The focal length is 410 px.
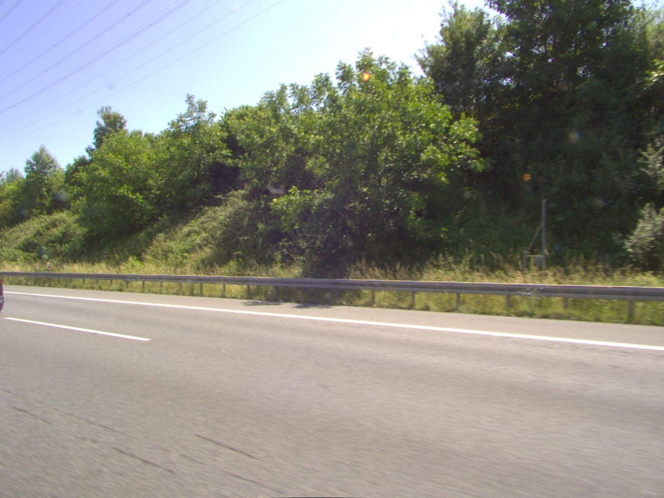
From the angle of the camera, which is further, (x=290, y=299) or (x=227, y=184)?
(x=227, y=184)

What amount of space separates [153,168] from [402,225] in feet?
61.5

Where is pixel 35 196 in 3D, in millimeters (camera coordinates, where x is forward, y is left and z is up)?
(43986, 32974, 5595)

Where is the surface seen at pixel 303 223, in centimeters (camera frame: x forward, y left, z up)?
(1720, 121, 103)

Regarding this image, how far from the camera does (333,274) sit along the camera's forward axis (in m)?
17.3

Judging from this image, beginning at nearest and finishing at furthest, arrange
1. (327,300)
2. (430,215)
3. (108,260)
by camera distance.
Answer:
(327,300), (430,215), (108,260)

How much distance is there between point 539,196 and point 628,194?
14.7 feet

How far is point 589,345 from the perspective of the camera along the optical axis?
7157 millimetres

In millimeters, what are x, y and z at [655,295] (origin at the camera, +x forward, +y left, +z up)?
(9734, -7473, -1041)

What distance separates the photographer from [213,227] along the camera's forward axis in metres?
24.2

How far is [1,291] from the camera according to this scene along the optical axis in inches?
368

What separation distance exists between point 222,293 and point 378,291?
6.42m

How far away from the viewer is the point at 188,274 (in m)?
18.0

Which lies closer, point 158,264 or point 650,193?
point 650,193

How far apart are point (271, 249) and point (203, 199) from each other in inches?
405

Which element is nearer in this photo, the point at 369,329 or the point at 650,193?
the point at 369,329

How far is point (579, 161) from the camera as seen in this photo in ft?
50.9

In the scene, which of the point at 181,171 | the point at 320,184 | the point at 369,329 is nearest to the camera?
the point at 369,329

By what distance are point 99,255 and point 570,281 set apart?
2942 centimetres

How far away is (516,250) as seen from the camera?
1521 centimetres

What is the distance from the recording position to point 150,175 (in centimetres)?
2905

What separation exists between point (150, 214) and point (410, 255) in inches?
751

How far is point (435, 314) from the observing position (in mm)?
11173
